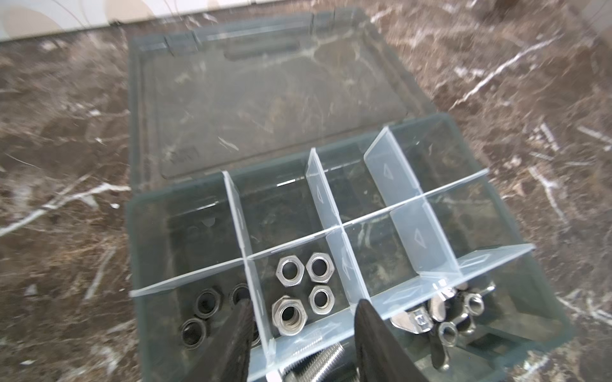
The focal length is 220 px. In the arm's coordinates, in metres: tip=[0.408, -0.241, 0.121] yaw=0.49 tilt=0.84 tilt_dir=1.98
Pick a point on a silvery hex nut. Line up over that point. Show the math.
Silvery hex nut: pixel (319, 260)
Where the gripper would land: (293, 298)
Error right in the picture ≈ 0.026 m
Error up in the picture ≈ 0.029 m
Picture right, in the arm's axes = (cos(yaw), sin(yaw)) = (cos(0.49), sin(0.49)) = (0.882, 0.471)
Picture up, in the arm's axes = (-sin(yaw), cos(yaw)) = (-0.471, 0.882)
Move = error right × picture right + error up × picture up = 0.026 × (0.882, 0.471) + 0.029 × (-0.471, 0.882) = (0.009, 0.038) m
Target = tip + move = (0.408, -0.241) + (0.009, 0.038) = (0.417, -0.203) m
Length of the move = √(0.009² + 0.038²) = 0.039 m
Lined up already (within 0.02 m)? 0.039 ≥ 0.02, so no
